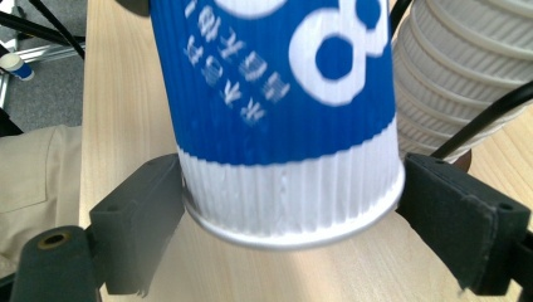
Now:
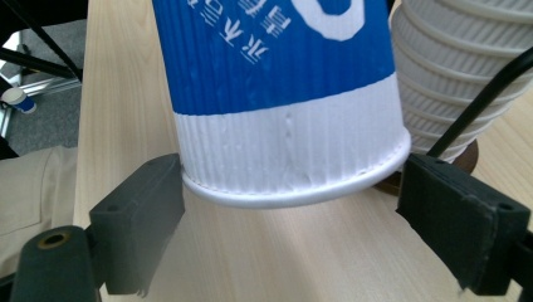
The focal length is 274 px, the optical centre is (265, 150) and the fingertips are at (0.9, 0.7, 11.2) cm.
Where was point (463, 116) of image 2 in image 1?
[459, 134]
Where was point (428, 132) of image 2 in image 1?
[423, 144]
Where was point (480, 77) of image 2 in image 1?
[478, 101]
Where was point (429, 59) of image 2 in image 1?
[430, 79]
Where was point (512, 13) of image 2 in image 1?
[513, 49]
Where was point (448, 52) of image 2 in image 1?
[449, 75]
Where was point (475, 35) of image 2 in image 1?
[477, 64]
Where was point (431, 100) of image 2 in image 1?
[429, 116]
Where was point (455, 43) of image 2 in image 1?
[457, 68]
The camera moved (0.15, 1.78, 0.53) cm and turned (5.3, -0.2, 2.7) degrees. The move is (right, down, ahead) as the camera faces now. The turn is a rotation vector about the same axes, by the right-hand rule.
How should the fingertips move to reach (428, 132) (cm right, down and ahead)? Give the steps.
In image 1: (423, 144)
Lens distortion: small
With the camera's turn undone = (423, 144) rotated by (-5.3, 0.2, -2.7) degrees = (425, 162)
Disparity in y = 162 - 132 = 30 px
Pixels from centre = 162 - 150 = 12 px
Depth = (focal length * move down - pixels from centre * move ahead) / disparity = (274 * 1.78 - 12 * 0.53) / 30 = (487.72 - 6.36) / 30 = 481.36 / 30 = 16.0 cm
Right of the camera = (x - centre x) * depth / focal length = (428 - 265) * 16.0 / 274 = 9.5 cm
Down from the camera = (y - centre y) * depth / focal length = (132 - 150) * 16.0 / 274 = -1.1 cm
From the fingertips = (right, down, depth) - fingertips = (9.5, -1.1, 16.0) - (0.9, 0.7, 11.2) = (8.6, -1.8, 4.8) cm
Between the fingers? no
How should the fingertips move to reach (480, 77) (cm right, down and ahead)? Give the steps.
In image 1: (478, 101)
Lens distortion: small
With the camera's turn undone = (478, 101) rotated by (-5.3, 0.2, -2.7) degrees = (475, 117)
Disparity in y = 117 - 77 = 40 px
Pixels from centre = 117 - 150 = -33 px
Depth = (focal length * move down - pixels from centre * move ahead) / disparity = (274 * 1.78 - (-33) * 0.53) / 40 = (487.72 - (-17.49)) / 40 = 505.21 / 40 = 12.6 cm
Right of the camera = (x - centre x) * depth / focal length = (480 - 265) * 12.6 / 274 = 9.9 cm
Down from the camera = (y - centre y) * depth / focal length = (77 - 150) * 12.6 / 274 = -3.4 cm
From the fingertips = (right, down, depth) - fingertips = (9.9, -3.4, 12.6) - (0.9, 0.7, 11.2) = (9.0, -4.1, 1.4) cm
Between the fingers? no
